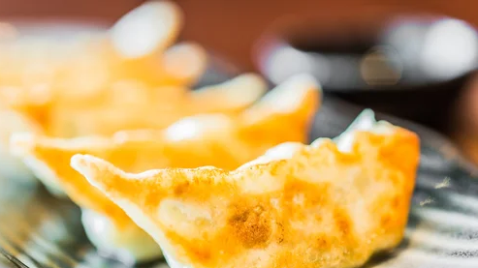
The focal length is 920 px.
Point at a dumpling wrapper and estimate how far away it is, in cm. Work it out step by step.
Pixel: (272, 210)
Endpoints: (139, 224), (412, 190)
Size in pixels = sqrt((412 - 139)^2 + (224 - 190)^2) = 275 px
Physical size ≈ 6.4 cm
Depth = focal length * physical size / size in pixels = 920 * 6.4 / 275 = 21.4 cm
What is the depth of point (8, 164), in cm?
28.1
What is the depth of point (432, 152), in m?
0.27
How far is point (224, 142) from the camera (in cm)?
25.7
